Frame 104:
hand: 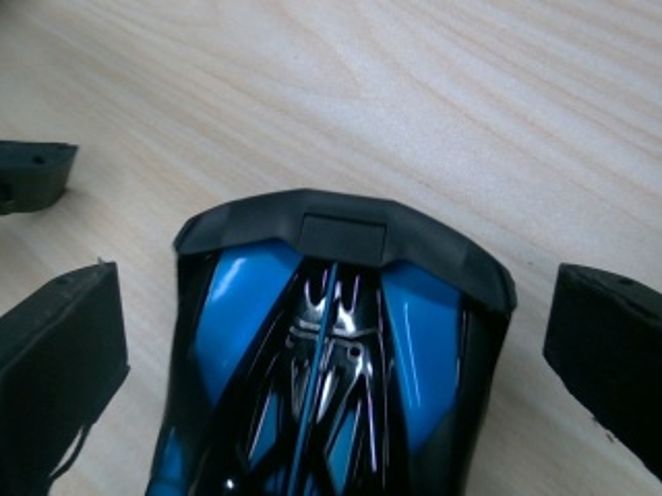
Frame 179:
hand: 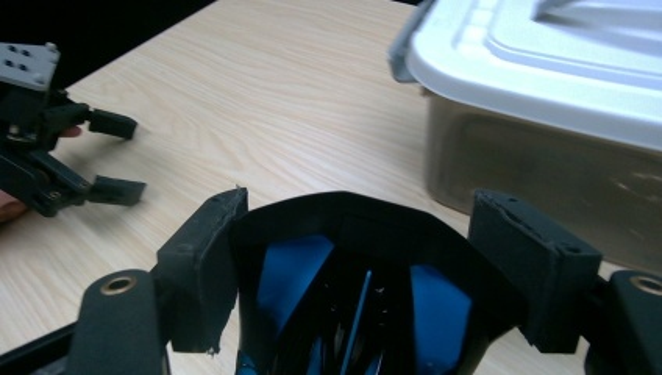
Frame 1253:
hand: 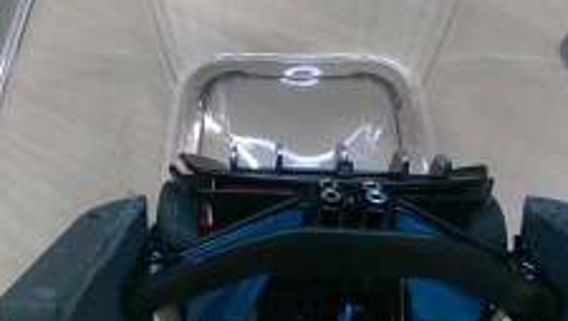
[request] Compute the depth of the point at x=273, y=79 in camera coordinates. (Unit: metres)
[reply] 0.298 m
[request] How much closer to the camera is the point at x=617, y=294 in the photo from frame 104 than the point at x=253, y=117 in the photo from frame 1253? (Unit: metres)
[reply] 0.207 m
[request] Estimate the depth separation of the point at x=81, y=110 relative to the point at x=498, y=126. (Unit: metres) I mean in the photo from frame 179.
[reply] 0.120 m
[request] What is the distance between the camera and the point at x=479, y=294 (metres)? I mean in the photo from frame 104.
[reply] 0.090 m
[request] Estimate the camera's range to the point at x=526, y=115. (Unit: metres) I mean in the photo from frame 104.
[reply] 0.130 m
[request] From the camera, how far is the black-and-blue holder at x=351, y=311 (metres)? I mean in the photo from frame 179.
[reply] 0.072 m
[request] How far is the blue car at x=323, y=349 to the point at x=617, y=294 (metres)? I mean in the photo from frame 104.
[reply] 0.050 m
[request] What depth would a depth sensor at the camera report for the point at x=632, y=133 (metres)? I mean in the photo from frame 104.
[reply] 0.127 m
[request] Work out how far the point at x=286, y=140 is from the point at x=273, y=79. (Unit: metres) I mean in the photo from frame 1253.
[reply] 0.040 m
